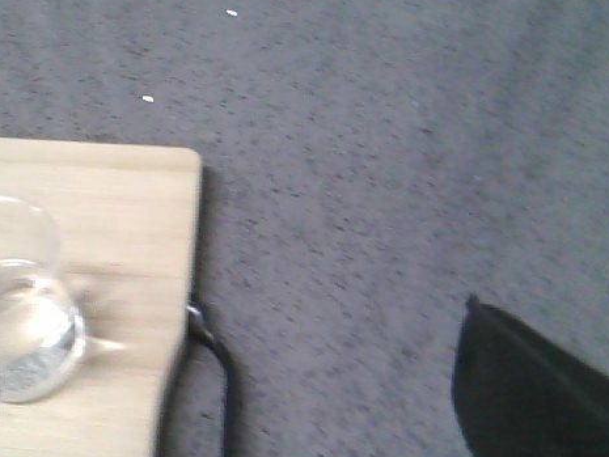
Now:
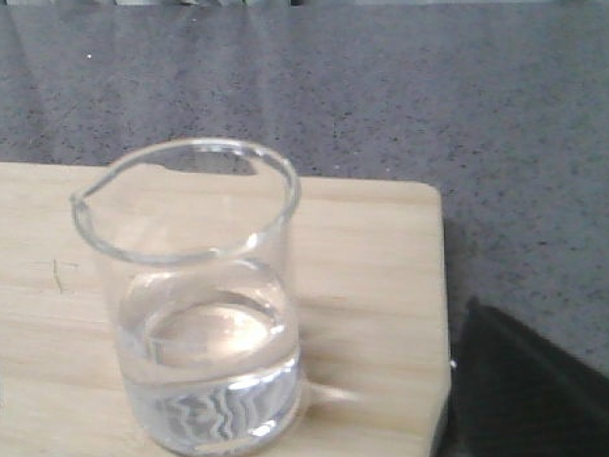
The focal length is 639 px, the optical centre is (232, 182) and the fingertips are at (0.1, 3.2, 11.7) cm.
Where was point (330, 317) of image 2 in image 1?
[108, 282]
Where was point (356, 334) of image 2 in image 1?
[125, 295]
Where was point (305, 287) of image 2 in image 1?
[91, 256]
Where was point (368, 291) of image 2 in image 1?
[136, 257]
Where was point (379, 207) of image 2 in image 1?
[152, 176]
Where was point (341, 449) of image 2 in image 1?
[108, 385]
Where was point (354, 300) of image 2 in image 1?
[126, 265]
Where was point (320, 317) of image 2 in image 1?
[101, 283]
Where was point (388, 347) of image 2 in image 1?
[145, 305]
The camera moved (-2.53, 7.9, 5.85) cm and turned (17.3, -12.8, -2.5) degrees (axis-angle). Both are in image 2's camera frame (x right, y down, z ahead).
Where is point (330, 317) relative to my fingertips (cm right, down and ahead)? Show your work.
Same point in image 1: (108, 282)
Lens distortion: small
With the camera's turn undone = (108, 282) rotated by (-17.3, 12.8, 2.5) degrees = (239, 490)
Disparity in y = 490 - 317 = 173 px
Pixels from centre = 490 - 182 = 308 px
Depth = (focal length × move down - pixels from centre × move ahead) / disparity = (639 × 7.9 - 308 × 5.85) / 173 = (5048.1 - 1801.8) / 173 = 3246.3 / 173 = 18.8 cm
Right of the camera = (x - centre x) × depth / focal length = (330 - 232) × 18.8 / 639 = 2.9 cm
Down from the camera = (y - centre y) × depth / focal length = (317 - 182) × 18.8 / 639 = 4.0 cm
From the fingertips = (right, down, depth) - fingertips = (2.9, 4.0, 18.8) - (0.1, 3.2, 11.7) = (2.8, 0.8, 7.1) cm
Would the fingertips close on that exact spot? no
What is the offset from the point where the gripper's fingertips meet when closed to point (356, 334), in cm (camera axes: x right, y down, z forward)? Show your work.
Same point in image 1: (125, 295)
Lens distortion: small
With the camera's turn undone = (125, 295) rotated by (-17.3, 12.8, 2.5) degrees = (256, 507)
Disparity in y = 507 - 334 = 173 px
Pixels from centre = 507 - 182 = 325 px
Depth = (focal length × move down - pixels from centre × move ahead) / disparity = (639 × 7.9 - 325 × 5.85) / 173 = (5048.1 - 1901.25) / 173 = 3146.85 / 173 = 18.2 cm
Right of the camera = (x - centre x) × depth / focal length = (356 - 232) × 18.2 / 639 = 3.5 cm
Down from the camera = (y - centre y) × depth / focal length = (334 - 182) × 18.2 / 639 = 4.3 cm
From the fingertips = (right, down, depth) - fingertips = (3.5, 4.3, 18.2) - (0.1, 3.2, 11.7) = (3.4, 1.1, 6.5) cm
Would the fingertips close on that exact spot? no
